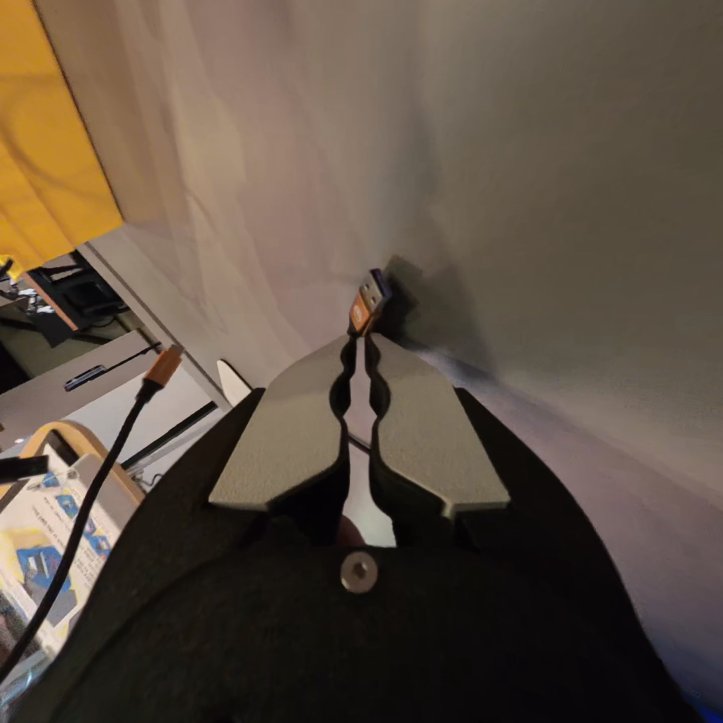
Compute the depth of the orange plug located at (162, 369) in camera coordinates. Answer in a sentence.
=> The orange plug located at (162, 369) sits 7.0 inches from the camera.
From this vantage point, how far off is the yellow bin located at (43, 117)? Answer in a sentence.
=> Relative to the camera, the yellow bin located at (43, 117) sits at a depth of 8.1 inches.
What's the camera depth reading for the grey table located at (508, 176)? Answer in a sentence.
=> Measured from the camera, the grey table located at (508, 176) is 2.8 inches away.
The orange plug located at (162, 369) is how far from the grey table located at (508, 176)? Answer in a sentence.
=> The direct distance between the grey table located at (508, 176) and the orange plug located at (162, 369) works out to 7.5 inches.
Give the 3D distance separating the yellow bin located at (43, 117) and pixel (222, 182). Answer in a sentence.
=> From the yellow bin located at (43, 117) to pixel (222, 182) it is 6.8 inches.
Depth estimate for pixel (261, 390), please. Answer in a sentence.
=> From the viewpoint of this photo, pixel (261, 390) is 3.7 inches away.
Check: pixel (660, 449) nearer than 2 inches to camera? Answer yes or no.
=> no
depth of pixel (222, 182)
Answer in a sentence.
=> Relative to the camera, pixel (222, 182) sits at a depth of 6.0 inches.
